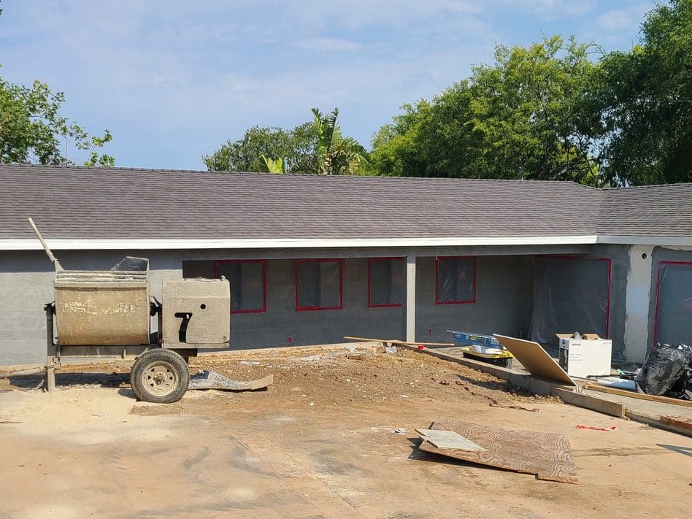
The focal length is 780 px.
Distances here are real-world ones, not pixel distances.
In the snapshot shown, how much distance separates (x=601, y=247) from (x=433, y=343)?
200 inches

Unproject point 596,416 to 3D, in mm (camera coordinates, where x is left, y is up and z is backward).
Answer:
(-4094, -2567, -12572)

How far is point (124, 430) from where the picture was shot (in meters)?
9.85

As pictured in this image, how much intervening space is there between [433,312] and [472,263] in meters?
1.91

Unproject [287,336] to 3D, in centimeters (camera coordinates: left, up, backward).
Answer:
(153, -201, -2036)

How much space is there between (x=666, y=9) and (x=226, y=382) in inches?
1228

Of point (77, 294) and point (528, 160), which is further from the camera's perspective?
point (528, 160)

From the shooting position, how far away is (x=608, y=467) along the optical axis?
9.35 meters

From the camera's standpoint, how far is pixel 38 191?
1741cm

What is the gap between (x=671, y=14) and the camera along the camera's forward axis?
35349 millimetres

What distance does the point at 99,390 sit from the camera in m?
12.2

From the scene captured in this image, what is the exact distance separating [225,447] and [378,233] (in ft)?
33.4

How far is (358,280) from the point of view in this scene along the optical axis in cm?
2129

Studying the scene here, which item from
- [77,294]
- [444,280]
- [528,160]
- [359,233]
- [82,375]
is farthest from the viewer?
[528,160]

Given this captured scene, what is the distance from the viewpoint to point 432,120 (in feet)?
152

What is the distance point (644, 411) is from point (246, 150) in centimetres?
5823

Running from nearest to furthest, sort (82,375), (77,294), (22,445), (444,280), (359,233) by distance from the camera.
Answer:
(22,445), (77,294), (82,375), (359,233), (444,280)

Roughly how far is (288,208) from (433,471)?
1139cm

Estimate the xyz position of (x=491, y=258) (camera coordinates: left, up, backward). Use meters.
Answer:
(-4.28, 0.01, -22.97)

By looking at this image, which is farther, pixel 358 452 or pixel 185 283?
pixel 185 283

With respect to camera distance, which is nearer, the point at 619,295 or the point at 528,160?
the point at 619,295

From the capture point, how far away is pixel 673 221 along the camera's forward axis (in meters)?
18.6

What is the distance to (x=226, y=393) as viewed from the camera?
12.6 meters
